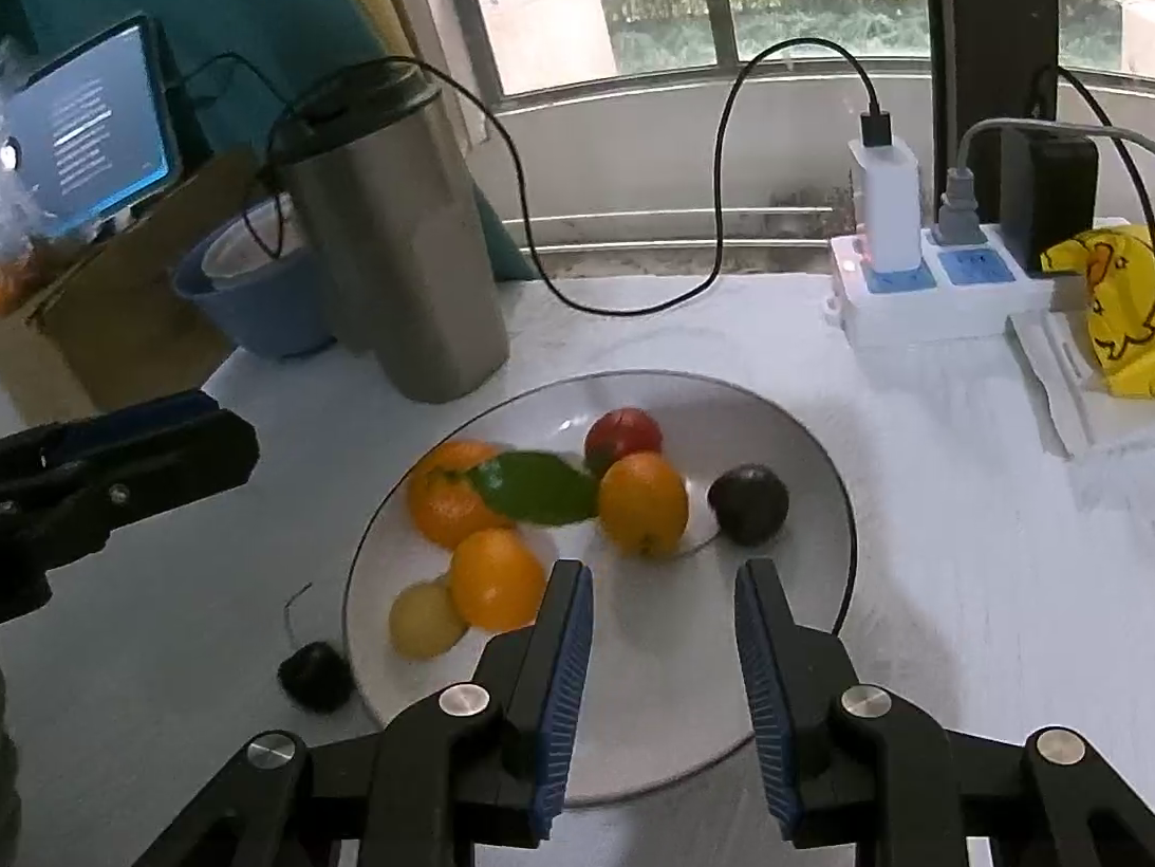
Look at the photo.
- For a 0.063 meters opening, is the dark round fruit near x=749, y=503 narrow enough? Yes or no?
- Yes
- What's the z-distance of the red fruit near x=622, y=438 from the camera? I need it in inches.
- I'd estimate 9.5 inches.
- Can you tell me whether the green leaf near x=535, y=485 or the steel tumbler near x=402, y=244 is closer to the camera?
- That's the green leaf.
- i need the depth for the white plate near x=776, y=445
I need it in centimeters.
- Depth: 23.2 centimeters.
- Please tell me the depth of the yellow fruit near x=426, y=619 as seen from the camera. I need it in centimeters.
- It's 19.9 centimeters away.
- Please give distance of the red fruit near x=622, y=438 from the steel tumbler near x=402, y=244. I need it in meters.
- I'd say 0.137 meters.
